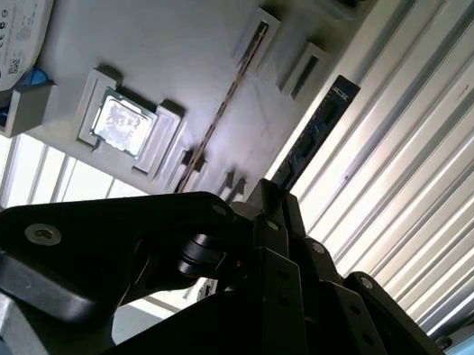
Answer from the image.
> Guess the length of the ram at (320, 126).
5 cm
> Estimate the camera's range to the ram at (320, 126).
14 cm
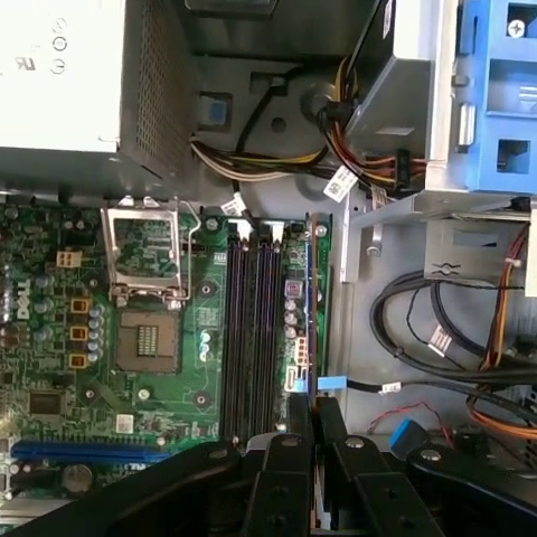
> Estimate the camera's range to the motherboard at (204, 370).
30 cm
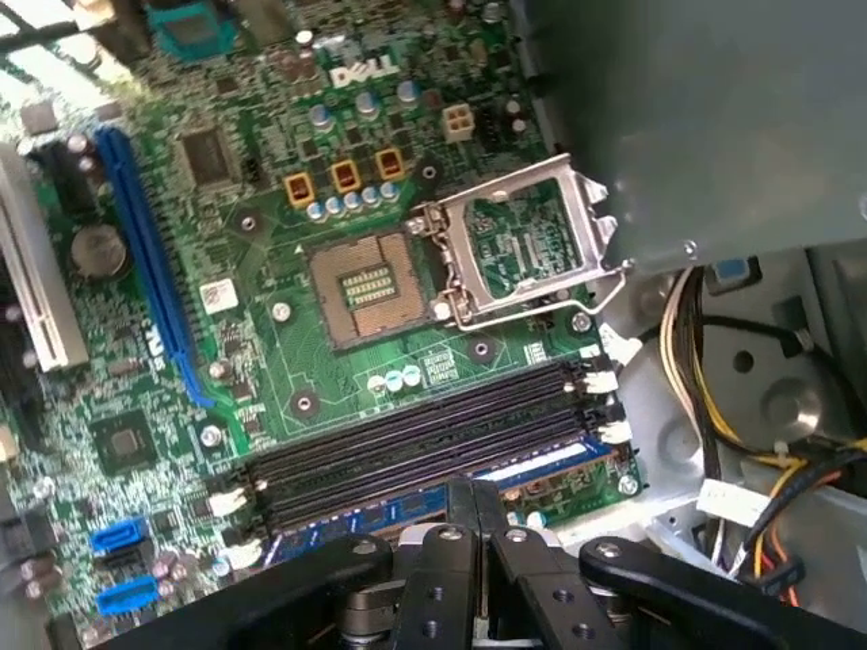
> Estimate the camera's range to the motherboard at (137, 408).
21 cm
